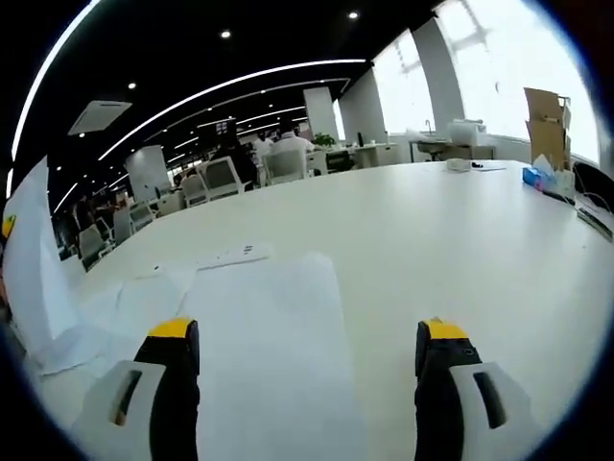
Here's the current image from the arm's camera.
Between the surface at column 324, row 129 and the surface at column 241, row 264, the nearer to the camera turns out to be the surface at column 241, row 264.
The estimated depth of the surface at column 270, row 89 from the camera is 411 centimeters.
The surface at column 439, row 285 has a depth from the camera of 16 centimeters.
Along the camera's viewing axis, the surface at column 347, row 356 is 12 centimeters out.
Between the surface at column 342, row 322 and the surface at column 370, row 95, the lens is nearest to the surface at column 342, row 322.
